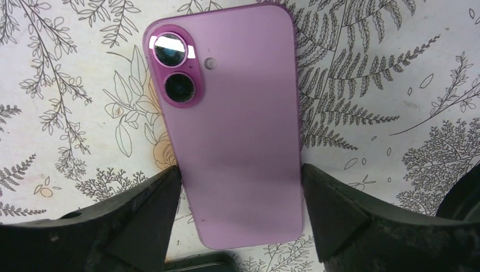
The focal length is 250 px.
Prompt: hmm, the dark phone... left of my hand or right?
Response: left

